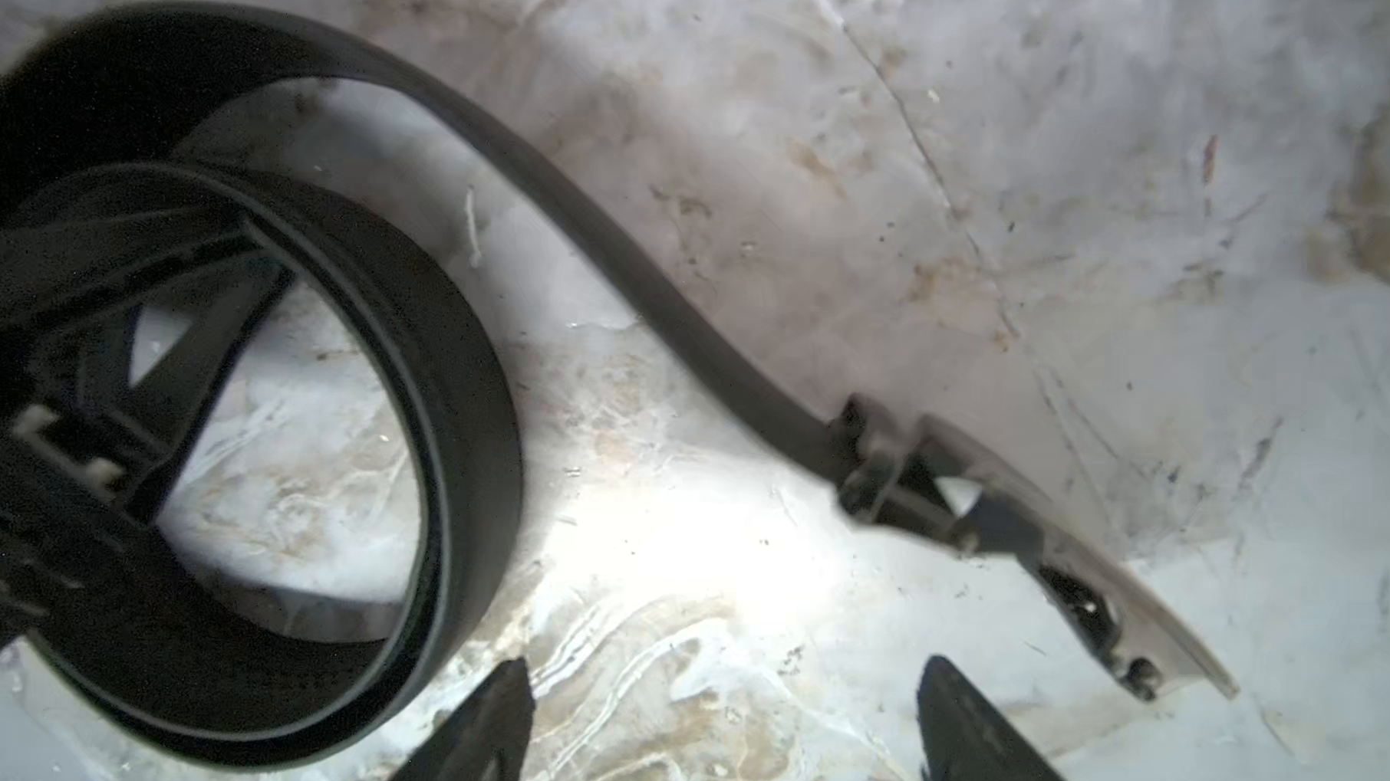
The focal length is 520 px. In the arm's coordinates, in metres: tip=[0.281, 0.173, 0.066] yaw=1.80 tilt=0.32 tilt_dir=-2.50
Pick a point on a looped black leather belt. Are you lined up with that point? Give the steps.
Looped black leather belt: at (125, 223)
Where the gripper would land: (753, 552)
Gap right in the picture ≈ -0.122 m
Gap up in the picture ≈ 0.080 m
Picture right, in the arm's axes = (cos(yaw), sin(yaw)) = (cos(1.80), sin(1.80)) = (-0.227, 0.974)
Picture up, in the arm's axes = (-sin(yaw), cos(yaw)) = (-0.974, -0.227)
Move = gap right · picture right + gap up · picture up = -0.122 · (-0.227, 0.974) + 0.080 · (-0.974, -0.227) = (-0.050, -0.137) m
Target = tip + move = (0.281, 0.173) + (-0.050, -0.137) = (0.231, 0.036) m
Distance to move = √((-0.050)² + (-0.137)²) = 0.146 m
Lined up (within 0.02 m)? 0.146 ≥ 0.02, so no
